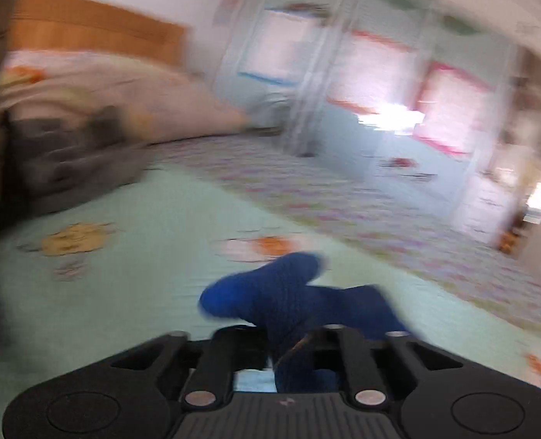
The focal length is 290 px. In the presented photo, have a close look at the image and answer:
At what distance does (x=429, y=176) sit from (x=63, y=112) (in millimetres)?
2092

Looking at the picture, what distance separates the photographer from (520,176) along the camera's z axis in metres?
2.00

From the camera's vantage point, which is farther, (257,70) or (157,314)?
(257,70)

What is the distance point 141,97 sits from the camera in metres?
0.73

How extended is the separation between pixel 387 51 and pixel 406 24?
29.4 cm

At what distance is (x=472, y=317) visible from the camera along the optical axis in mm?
453

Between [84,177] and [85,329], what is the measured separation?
0.29 metres

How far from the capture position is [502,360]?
343 millimetres

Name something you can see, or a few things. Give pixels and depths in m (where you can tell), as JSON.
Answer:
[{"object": "dark blue garment", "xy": [283, 296]}, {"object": "mint green quilted bedspread", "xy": [109, 288], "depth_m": 0.284}, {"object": "wooden headboard", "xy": [89, 29]}]

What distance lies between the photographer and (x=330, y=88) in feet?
6.28

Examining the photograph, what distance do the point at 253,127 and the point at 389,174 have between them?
108.5 centimetres

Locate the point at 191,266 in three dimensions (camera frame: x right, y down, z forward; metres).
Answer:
(-0.105, 0.061, 0.370)

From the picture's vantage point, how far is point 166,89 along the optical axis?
2.819 feet

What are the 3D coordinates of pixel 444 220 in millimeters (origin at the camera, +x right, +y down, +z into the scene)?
(1290, -19, 1881)

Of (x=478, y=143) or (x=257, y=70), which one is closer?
(x=478, y=143)

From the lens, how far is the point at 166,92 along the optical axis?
85.3 cm

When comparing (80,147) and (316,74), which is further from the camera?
(316,74)

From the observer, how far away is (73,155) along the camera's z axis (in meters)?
0.42
